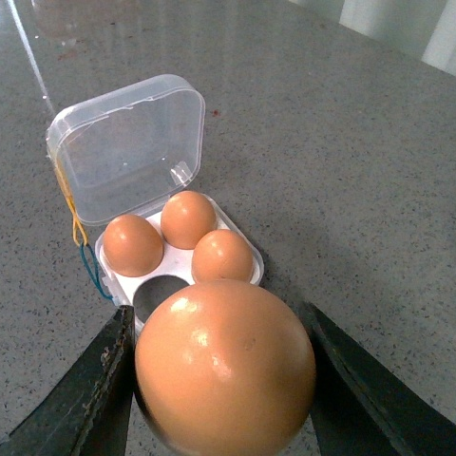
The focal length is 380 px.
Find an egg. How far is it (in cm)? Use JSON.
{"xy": [225, 360], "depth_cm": 7.1}
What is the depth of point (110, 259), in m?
0.254
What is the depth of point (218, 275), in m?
0.239
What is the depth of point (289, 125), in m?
0.406
